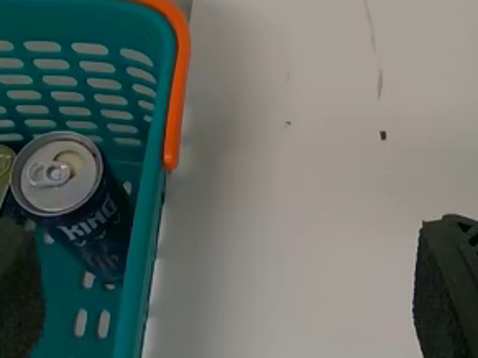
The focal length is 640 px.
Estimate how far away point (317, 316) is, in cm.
34.9
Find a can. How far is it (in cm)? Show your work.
Position in the image: (64, 186)
Opposite edges: (51, 236), (109, 173)
Span in pixels = √((109 − 51)² + (236 − 173)²) = 86 px
True span ≈ 5.3 cm
Distance = focal length × true span ÷ span in pixels = 640 × 5.3 ÷ 86 = 39.4 cm
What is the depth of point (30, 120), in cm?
50.6
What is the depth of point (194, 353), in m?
0.343
